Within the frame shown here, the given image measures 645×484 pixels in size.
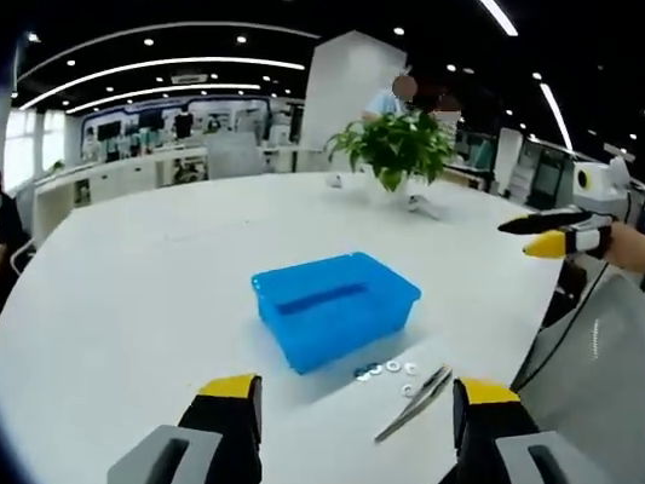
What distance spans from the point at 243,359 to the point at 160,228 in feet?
1.510

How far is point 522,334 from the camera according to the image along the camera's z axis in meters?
0.272

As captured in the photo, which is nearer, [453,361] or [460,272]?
[453,361]

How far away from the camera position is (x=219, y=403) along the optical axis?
0.260ft

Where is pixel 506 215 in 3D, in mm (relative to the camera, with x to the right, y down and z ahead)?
(817, -130, 933)

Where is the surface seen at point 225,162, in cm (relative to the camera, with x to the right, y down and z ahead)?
(-66.2, -52.9, 158.2)

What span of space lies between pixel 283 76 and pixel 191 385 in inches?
205.70

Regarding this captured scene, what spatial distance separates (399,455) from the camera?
0.148 metres

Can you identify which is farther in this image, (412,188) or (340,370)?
(412,188)

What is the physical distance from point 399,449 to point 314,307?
0.203 m

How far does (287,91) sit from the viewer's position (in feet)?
14.221

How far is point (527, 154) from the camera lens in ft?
12.380

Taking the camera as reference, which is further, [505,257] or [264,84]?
[264,84]

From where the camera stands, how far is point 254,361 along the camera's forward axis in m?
0.240

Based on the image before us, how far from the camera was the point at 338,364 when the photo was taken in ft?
0.799

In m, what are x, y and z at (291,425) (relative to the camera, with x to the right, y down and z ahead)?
(-0.033, 0.154, 0.177)

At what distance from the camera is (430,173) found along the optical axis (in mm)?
728

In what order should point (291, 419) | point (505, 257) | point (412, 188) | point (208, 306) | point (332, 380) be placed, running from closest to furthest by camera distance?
point (291, 419) < point (332, 380) < point (208, 306) < point (505, 257) < point (412, 188)

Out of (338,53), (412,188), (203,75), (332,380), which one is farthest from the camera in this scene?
(203,75)

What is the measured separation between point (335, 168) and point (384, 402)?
2.691 metres

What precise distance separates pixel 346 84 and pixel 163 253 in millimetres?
2779

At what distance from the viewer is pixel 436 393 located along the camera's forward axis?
0.205m

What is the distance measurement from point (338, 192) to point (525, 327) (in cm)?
74.7
